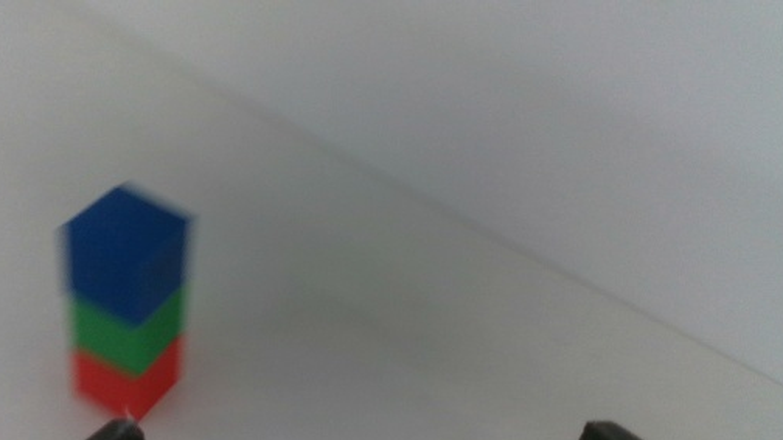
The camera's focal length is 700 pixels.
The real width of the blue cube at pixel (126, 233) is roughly 7.4 centimeters.
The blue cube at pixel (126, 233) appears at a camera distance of 37.8 centimeters.
